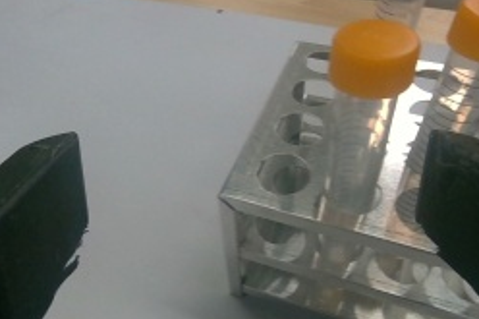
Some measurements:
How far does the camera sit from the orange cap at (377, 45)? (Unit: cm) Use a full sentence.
The distance between the lens and the orange cap at (377, 45) is 9.8 cm.
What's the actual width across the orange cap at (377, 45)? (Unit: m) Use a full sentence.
The real width of the orange cap at (377, 45) is roughly 0.019 m.
